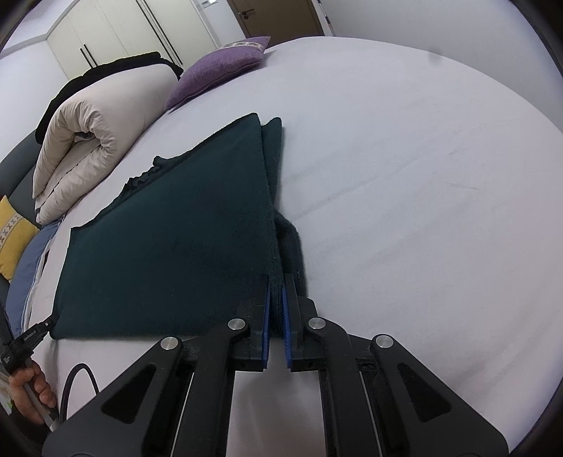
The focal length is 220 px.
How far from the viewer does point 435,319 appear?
0.307 feet

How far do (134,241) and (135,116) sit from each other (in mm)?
605

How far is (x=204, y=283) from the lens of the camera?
154mm

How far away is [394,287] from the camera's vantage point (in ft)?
0.38

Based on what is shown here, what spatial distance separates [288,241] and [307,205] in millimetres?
34

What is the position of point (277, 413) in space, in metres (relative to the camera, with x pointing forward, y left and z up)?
(0.090, 0.001, -0.102)

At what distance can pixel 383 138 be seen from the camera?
0.615ft

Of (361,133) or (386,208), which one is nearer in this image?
(386,208)

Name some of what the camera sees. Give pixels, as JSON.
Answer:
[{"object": "cable", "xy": [65, 389]}]

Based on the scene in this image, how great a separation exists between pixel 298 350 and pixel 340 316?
0.06 meters

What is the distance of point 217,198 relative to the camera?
0.21 meters

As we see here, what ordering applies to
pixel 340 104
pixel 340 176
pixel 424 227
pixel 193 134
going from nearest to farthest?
1. pixel 424 227
2. pixel 340 176
3. pixel 340 104
4. pixel 193 134

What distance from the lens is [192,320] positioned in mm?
139

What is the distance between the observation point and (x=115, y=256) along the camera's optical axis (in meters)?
0.22

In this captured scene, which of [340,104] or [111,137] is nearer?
[340,104]

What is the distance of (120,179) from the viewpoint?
41.3 centimetres

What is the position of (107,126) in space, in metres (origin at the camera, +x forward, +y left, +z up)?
(0.426, 0.487, 0.298)
